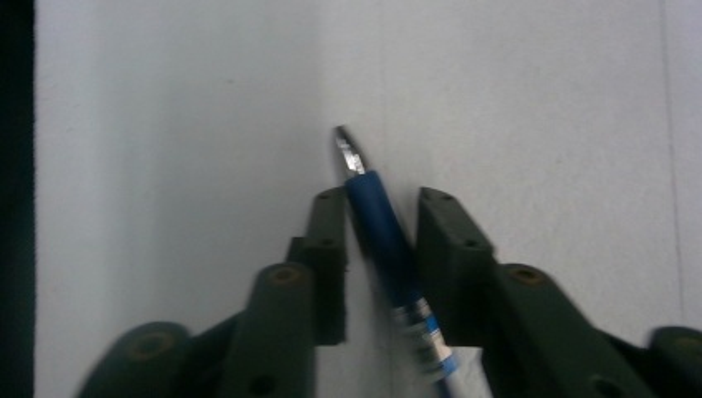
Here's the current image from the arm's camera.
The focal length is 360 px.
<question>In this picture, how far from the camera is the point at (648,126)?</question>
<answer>0.114 m</answer>
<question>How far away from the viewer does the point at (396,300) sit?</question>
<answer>0.091 m</answer>
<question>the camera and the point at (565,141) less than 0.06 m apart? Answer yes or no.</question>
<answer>no</answer>
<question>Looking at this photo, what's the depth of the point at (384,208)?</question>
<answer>0.092 m</answer>
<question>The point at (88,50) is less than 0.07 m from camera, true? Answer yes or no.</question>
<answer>no</answer>
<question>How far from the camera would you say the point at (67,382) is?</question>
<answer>0.110 m</answer>
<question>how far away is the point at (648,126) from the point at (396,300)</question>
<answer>0.099 m</answer>
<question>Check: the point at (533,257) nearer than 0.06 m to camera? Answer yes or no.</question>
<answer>no</answer>
